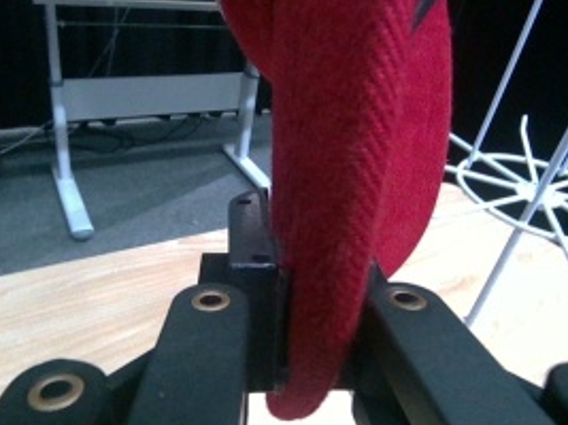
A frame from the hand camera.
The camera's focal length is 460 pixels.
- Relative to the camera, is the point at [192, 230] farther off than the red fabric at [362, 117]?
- Yes.
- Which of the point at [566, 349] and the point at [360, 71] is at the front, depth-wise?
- Pretty sure it's the point at [360, 71].
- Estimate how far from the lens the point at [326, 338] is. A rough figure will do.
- Somewhere near 79 mm.
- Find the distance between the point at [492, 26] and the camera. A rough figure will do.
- It's roughly 1354 mm from the lens.
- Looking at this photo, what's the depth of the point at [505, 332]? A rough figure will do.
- It's roughly 497 mm from the lens.
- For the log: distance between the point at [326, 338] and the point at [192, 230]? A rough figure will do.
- roughly 1513 mm
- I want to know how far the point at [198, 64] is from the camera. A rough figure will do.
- It's 1961 mm away.
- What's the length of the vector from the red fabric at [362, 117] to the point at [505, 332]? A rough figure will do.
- approx 502 mm
